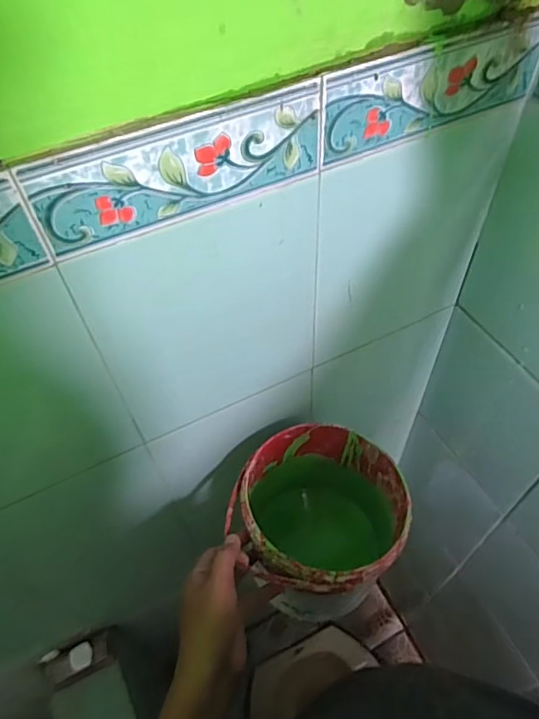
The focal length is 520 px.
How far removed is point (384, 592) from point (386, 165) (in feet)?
4.71

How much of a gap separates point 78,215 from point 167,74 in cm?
10.0

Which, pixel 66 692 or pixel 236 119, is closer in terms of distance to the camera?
pixel 236 119

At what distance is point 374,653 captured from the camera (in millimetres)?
1451

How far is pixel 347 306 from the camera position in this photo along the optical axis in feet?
1.76

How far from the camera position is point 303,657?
1480mm

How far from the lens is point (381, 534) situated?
69.1 cm

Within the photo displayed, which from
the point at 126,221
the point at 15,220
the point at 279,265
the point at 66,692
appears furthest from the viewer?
the point at 66,692

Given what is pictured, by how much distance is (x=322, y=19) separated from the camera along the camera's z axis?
1.045 ft

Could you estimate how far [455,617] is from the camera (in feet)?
3.43

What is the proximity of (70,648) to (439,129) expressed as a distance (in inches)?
38.32

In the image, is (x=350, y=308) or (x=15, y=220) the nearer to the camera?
(x=15, y=220)

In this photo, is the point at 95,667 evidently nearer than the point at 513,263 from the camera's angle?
No

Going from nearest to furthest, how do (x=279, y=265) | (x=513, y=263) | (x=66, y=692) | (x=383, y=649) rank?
(x=279, y=265)
(x=513, y=263)
(x=66, y=692)
(x=383, y=649)

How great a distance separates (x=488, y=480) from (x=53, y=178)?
686mm

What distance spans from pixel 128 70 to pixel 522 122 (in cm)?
34.4

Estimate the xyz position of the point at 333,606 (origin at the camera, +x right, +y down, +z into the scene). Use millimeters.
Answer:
(79, 304, 637)

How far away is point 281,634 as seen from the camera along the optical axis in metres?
1.52

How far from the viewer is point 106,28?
0.884 ft

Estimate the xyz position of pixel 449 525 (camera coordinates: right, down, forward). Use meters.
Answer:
(0.316, 0.292, 0.907)

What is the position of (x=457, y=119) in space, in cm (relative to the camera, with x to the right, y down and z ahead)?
(15.1, -19.3, 41.7)

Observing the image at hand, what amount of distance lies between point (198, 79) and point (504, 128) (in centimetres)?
28.9

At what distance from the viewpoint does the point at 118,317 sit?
0.41 metres
